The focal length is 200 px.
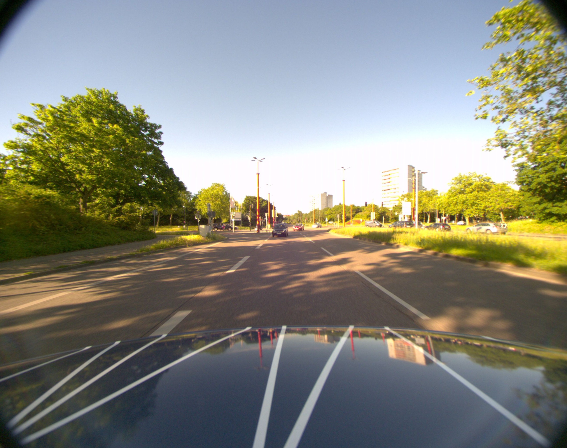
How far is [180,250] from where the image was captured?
13861 millimetres

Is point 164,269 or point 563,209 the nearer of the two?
point 164,269

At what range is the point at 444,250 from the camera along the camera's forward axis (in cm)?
825

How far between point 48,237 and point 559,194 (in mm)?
53841

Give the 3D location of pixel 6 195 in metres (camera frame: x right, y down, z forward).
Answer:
(-13.00, -1.43, 9.29)

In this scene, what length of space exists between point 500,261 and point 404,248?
13.6 ft

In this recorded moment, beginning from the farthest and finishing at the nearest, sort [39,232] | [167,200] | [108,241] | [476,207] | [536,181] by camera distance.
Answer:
[476,207] → [536,181] → [167,200] → [108,241] → [39,232]

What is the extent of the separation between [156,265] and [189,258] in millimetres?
1816

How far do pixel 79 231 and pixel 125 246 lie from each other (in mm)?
2558

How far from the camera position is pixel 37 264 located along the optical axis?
8.44 metres

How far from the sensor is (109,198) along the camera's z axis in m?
16.0

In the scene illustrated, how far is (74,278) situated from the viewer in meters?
6.97

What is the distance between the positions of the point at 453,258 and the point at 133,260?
14176mm

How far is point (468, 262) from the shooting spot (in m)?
6.56

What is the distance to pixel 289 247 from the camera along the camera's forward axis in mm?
13391

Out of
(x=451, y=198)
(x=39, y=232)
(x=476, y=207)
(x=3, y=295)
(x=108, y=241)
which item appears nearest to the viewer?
(x=3, y=295)

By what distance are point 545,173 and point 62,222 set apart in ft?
149

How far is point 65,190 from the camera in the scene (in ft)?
54.6

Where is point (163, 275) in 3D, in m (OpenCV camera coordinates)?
(-4.26, 1.72, 7.00)

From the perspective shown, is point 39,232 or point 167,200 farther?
point 167,200

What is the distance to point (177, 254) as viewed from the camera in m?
11.8

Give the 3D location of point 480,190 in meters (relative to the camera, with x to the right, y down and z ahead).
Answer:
(58.00, -10.52, 58.84)

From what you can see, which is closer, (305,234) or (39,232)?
(39,232)
